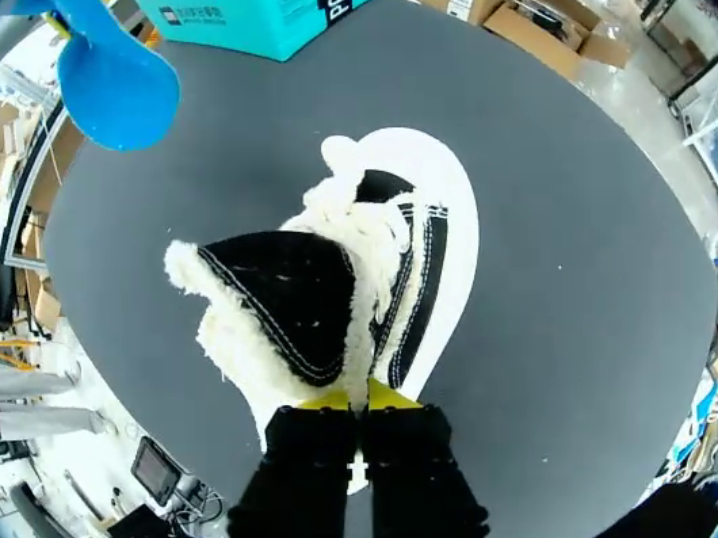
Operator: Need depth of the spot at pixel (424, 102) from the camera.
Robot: That's 25.7 cm.
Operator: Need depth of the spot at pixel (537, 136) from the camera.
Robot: That's 24.6 cm.
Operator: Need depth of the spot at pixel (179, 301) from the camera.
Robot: That's 24.8 cm.
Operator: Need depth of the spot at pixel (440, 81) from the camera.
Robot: That's 26.0 cm.
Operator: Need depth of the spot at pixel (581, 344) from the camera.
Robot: That's 21.5 cm.
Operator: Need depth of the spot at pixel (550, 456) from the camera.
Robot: That's 20.1 cm.
